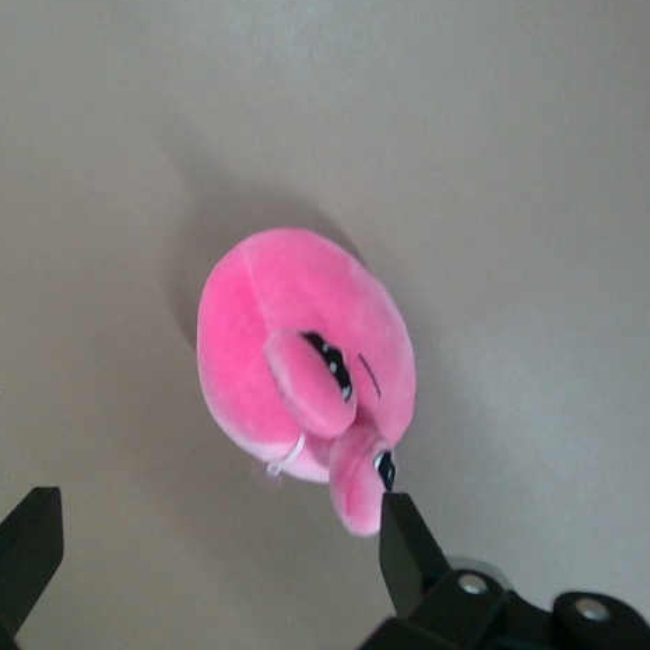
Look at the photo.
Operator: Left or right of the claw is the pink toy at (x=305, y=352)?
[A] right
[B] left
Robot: [A]
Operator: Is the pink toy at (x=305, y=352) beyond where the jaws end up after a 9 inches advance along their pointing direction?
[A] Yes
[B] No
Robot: [B]
